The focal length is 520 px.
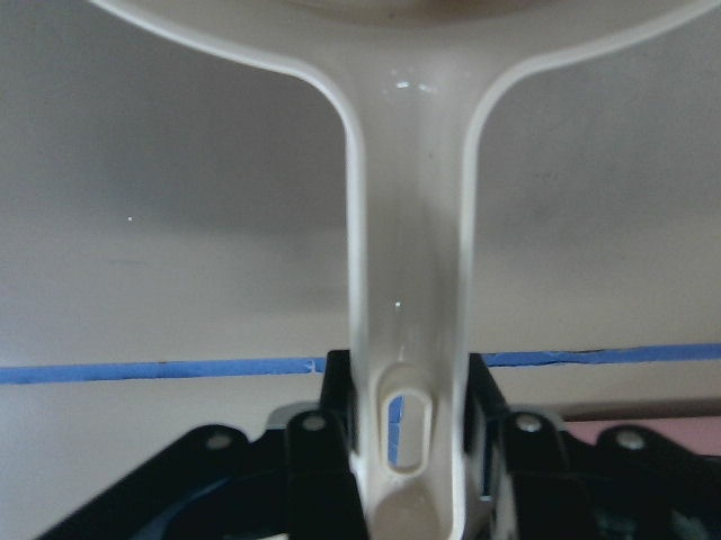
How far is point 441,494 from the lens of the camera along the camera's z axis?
0.162 metres

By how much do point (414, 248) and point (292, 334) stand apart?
90 mm

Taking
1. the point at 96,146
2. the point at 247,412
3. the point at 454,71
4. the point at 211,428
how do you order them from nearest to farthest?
the point at 211,428 < the point at 454,71 < the point at 96,146 < the point at 247,412

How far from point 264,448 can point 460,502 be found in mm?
83

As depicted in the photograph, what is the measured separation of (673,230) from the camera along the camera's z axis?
219mm

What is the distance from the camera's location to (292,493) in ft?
0.280

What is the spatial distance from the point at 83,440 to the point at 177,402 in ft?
0.170

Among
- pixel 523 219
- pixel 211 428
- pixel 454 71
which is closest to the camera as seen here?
pixel 211 428

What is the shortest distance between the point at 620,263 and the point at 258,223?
0.154 metres

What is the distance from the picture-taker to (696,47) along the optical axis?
185 millimetres

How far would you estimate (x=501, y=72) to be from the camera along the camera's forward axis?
0.151 metres

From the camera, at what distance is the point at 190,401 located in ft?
0.794

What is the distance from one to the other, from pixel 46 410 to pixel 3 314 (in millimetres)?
52

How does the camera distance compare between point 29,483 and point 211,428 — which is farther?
point 29,483

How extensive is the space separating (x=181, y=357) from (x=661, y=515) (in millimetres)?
192

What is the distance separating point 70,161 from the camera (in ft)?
0.614

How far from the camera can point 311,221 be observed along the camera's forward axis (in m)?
0.205

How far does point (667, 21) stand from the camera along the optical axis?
6.81 inches

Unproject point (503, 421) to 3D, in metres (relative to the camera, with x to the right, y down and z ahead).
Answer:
(0.029, 0.032, 0.109)

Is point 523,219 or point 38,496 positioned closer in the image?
point 523,219

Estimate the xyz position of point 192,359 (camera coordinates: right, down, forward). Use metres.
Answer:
(-0.077, 0.040, 0.231)

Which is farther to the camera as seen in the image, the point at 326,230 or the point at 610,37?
the point at 326,230

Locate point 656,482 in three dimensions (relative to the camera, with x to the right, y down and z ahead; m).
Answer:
(0.053, 0.039, 0.094)
